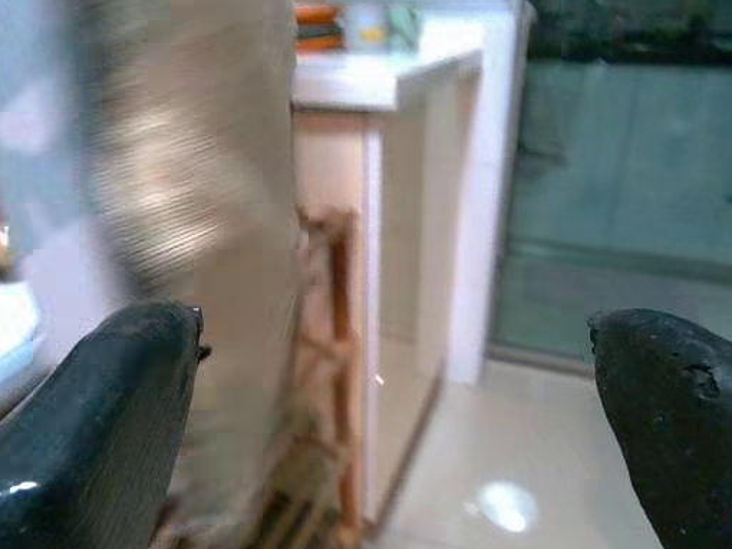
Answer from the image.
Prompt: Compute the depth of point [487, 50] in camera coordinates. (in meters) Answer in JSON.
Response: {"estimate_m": 1.054}

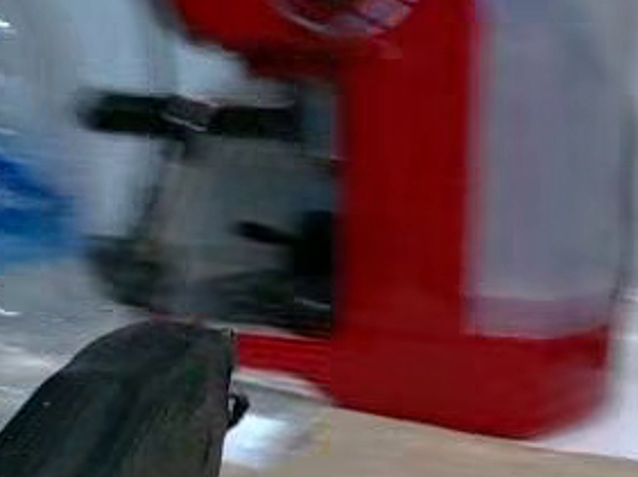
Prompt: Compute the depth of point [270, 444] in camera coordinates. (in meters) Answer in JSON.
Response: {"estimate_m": 0.409}

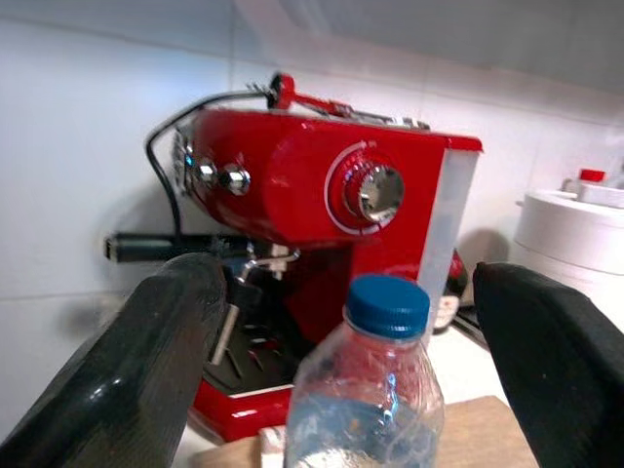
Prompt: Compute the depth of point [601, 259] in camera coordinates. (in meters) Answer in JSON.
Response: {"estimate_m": 0.474}

